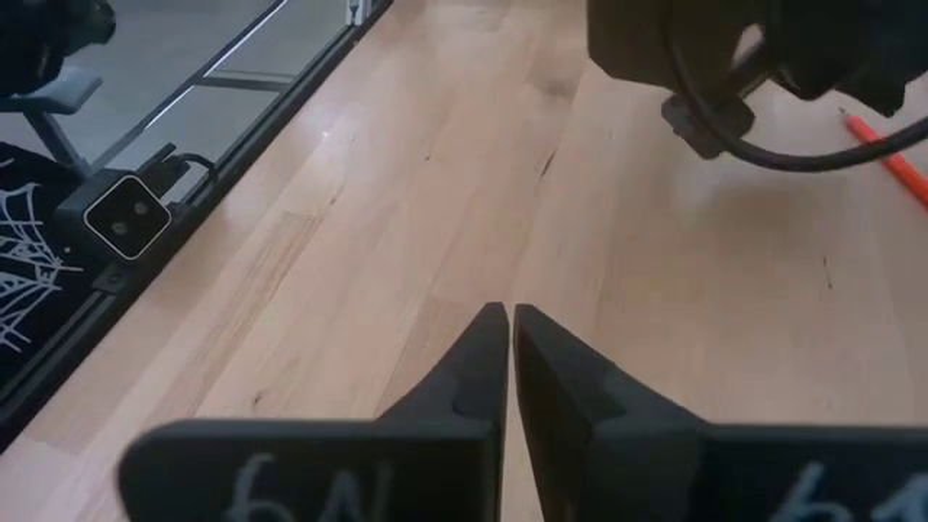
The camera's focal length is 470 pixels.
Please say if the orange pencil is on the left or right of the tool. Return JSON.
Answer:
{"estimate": "right"}
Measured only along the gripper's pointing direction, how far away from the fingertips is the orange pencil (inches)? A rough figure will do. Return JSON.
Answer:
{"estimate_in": 8}
